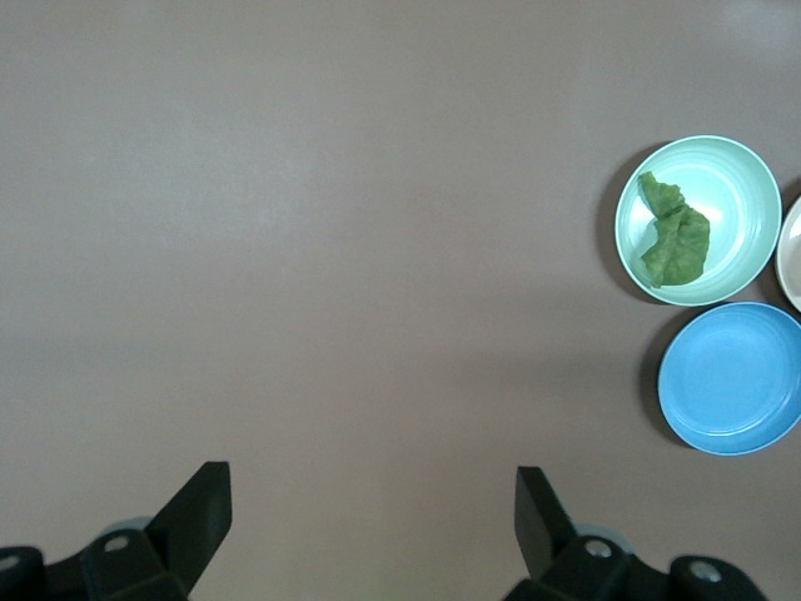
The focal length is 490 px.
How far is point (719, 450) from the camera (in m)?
0.611
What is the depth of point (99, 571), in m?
0.095
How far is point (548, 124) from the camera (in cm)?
57.0
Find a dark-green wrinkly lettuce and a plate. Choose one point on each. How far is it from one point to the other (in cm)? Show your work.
Dark-green wrinkly lettuce: at (673, 259), depth ≈ 57.4 cm
Plate: at (730, 372), depth ≈ 61.2 cm
Offset in the image plane ≈ 16.8 cm
Depth offset = 61.2 − 57.4 = 3.8 cm
Straight-line distance = √(offset in the image plane² + depth offset²) = √(16.8² + 3.8²) = 17.2 cm
